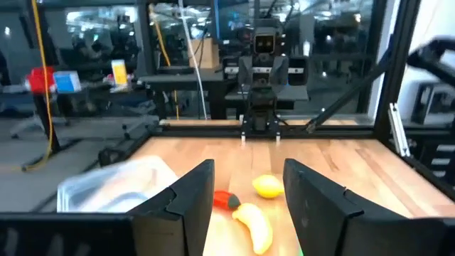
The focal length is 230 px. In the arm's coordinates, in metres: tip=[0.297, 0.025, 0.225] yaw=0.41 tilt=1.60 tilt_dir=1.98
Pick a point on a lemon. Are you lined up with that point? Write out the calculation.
Lemon: pixel (269, 188)
Where the gripper would land, going straight down: below the image
Gap right in the image: about 0.055 m
Gap up in the image: about 0.284 m
Image right, in the arm's axes = (cos(yaw), sin(yaw)) = (cos(0.41), sin(0.41)) = (0.917, 0.399)
Image up, in the arm's axes = (-sin(yaw), cos(yaw)) = (-0.399, 0.917)
Move = gap right * image right + gap up * image up = 0.055 * (0.917, 0.399) + 0.284 * (-0.399, 0.917) = (-0.063, 0.282) m
New position = tip + move = (0.297, 0.025) + (-0.063, 0.282) = (0.234, 0.307) m
Distance to move = sqrt((-0.063)^2 + 0.282^2) = 0.289 m
Lined up (within 0.02 m)? 0.289 >= 0.02, so no
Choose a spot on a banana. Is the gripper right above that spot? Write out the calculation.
Banana: pixel (249, 213)
Where the gripper would land, going straight down: below the image
Gap right in the image: about 0.012 m
Gap up in the image: about 0.217 m
Image right, in the arm's axes = (cos(yaw), sin(yaw)) = (cos(0.41), sin(0.41)) = (0.917, 0.399)
Image up, in the arm's axes = (-sin(yaw), cos(yaw)) = (-0.399, 0.917)
Move = gap right * image right + gap up * image up = 0.012 * (0.917, 0.399) + 0.217 * (-0.399, 0.917) = (-0.076, 0.204) m
New position = tip + move = (0.297, 0.025) + (-0.076, 0.204) = (0.221, 0.229) m
Distance to move = sqrt((-0.076)^2 + 0.204^2) = 0.218 m
Lined up (within 0.02 m)? 0.218 >= 0.02, so no
